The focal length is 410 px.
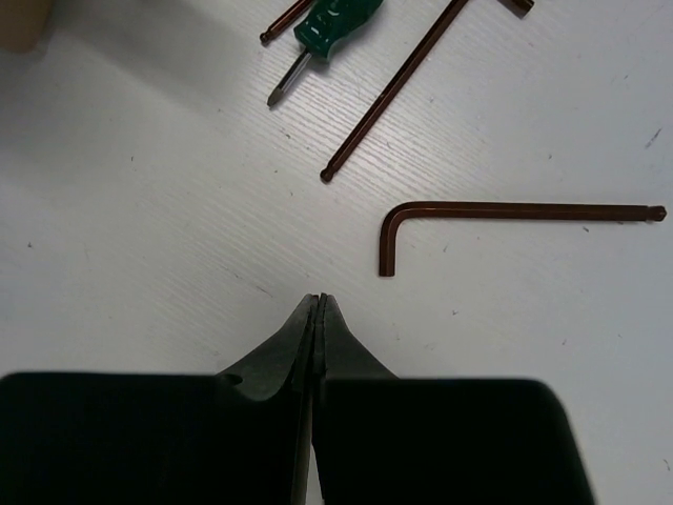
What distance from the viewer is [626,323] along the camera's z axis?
0.870 feet

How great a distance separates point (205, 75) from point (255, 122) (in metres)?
0.041

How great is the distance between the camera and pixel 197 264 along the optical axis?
261 millimetres

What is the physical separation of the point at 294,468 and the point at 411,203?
204 mm

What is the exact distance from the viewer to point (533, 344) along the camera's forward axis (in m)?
0.266

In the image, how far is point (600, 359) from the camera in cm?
26.7

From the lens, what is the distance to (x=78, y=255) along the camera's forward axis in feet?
0.853

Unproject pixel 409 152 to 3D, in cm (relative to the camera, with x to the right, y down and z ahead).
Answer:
(4.5, -6.6, 25.5)

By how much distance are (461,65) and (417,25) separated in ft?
0.116

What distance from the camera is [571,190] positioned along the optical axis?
257mm

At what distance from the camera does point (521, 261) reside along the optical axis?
0.261m

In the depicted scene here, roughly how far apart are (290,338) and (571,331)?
0.766ft

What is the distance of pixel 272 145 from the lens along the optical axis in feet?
0.833

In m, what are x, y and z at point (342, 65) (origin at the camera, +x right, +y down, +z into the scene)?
(0.003, -0.117, 0.249)
